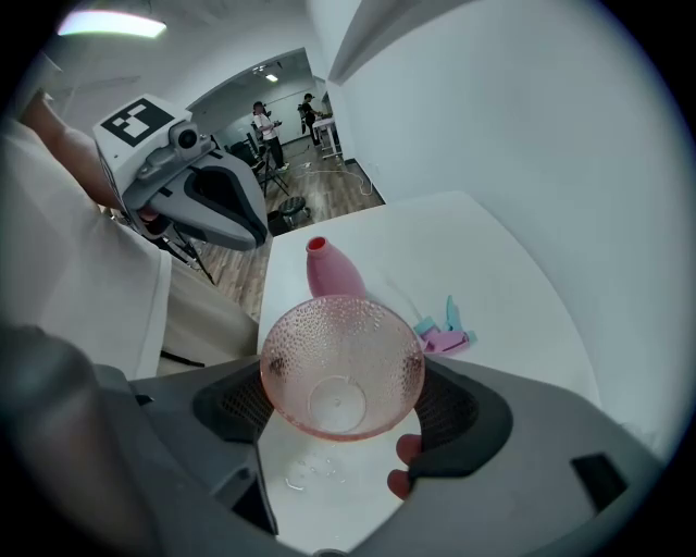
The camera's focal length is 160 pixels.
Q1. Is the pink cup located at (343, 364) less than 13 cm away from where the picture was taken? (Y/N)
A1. Y

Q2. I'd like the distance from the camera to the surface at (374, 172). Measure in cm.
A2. approx. 175.0 cm

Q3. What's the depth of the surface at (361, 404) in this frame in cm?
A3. approx. 7.0 cm

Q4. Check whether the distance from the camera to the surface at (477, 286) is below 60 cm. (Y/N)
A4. Y

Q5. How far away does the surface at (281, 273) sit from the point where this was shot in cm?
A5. approx. 38.7 cm

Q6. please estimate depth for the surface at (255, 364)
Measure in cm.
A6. approx. 6.7 cm

